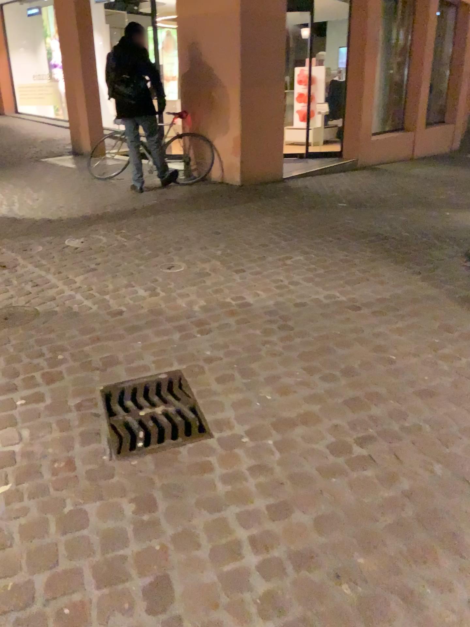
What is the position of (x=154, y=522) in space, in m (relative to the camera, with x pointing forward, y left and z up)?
(1.64, 0.25, -0.68)

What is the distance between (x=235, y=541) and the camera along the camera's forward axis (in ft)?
5.13

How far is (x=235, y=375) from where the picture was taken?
95.7 inches

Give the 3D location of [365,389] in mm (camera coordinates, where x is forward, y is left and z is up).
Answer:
(2303, -579, -367)

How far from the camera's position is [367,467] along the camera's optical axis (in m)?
1.85

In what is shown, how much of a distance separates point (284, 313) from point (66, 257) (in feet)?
5.94

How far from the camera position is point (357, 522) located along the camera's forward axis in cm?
163

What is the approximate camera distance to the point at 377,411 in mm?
2150

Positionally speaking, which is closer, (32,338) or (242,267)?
(32,338)

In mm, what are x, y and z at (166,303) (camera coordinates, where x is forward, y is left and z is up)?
(3139, 408, 18)

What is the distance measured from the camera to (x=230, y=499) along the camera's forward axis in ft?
5.62

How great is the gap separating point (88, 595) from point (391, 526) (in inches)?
35.9

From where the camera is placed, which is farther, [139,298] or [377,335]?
[139,298]

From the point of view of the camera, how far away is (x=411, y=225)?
461cm

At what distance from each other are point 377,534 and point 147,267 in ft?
8.39

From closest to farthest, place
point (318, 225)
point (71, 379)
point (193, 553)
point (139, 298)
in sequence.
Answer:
point (193, 553), point (71, 379), point (139, 298), point (318, 225)

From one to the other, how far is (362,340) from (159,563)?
1595mm

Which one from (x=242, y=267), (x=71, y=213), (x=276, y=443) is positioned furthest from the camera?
(x=71, y=213)

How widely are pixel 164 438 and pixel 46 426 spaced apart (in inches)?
18.9

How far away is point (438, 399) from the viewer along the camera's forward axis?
7.30ft

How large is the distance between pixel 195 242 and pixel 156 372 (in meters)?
1.94

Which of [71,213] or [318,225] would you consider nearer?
[318,225]

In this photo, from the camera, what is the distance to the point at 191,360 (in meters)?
2.56
